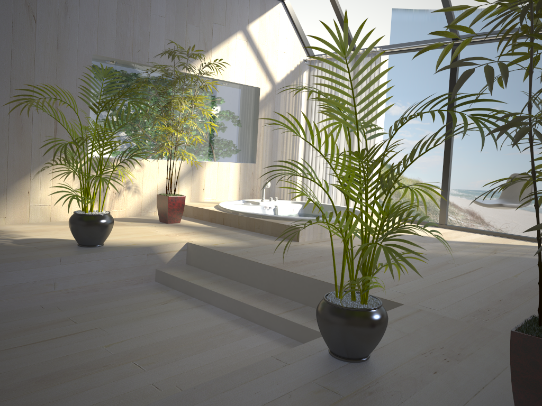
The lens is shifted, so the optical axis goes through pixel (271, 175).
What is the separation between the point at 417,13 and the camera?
1472 centimetres

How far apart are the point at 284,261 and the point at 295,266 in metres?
0.15

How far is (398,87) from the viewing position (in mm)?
14843

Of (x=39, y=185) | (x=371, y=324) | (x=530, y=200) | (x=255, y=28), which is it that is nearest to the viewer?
(x=530, y=200)

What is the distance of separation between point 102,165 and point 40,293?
992 millimetres

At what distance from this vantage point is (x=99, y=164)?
325cm

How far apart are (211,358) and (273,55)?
4594 millimetres

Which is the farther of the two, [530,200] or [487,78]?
[530,200]

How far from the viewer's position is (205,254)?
3.47 meters

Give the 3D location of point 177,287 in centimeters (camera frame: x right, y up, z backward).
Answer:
(-65, -78, -325)

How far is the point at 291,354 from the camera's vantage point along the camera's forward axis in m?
1.69

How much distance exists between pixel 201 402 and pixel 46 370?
3.41 ft

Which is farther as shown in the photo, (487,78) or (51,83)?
(51,83)

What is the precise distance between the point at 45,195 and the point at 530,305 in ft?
12.5

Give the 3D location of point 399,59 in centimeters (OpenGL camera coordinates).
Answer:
(407, 365, -1480)

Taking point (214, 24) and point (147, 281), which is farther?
point (214, 24)

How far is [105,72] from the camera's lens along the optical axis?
11.5 feet

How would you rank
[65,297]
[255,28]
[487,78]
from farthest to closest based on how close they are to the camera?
1. [255,28]
2. [65,297]
3. [487,78]

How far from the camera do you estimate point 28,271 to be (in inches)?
110

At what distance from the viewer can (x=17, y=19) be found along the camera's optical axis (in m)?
3.90

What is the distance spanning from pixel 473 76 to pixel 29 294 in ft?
47.2

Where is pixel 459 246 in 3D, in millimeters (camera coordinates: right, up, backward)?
(1669, -635, -4144)

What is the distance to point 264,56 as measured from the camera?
19.6 feet
